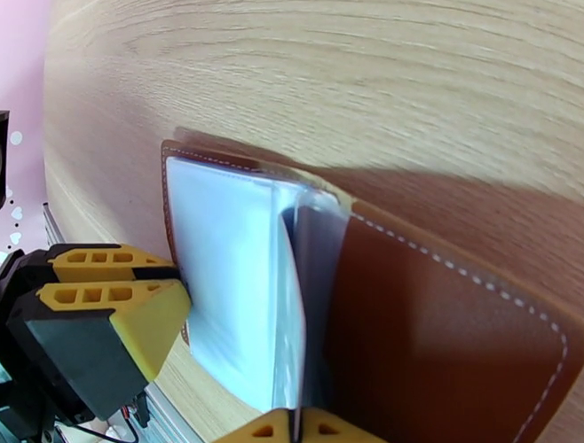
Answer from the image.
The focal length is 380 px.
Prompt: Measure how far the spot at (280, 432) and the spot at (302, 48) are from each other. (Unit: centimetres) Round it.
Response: 10 centimetres

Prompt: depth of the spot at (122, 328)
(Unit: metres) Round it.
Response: 0.12 metres

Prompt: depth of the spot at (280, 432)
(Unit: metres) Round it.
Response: 0.07 metres

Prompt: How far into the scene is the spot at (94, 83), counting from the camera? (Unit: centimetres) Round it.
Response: 22 centimetres

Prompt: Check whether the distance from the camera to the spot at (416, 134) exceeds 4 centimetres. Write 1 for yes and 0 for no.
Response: 1

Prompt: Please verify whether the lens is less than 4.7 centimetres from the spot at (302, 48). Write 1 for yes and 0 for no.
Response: 0

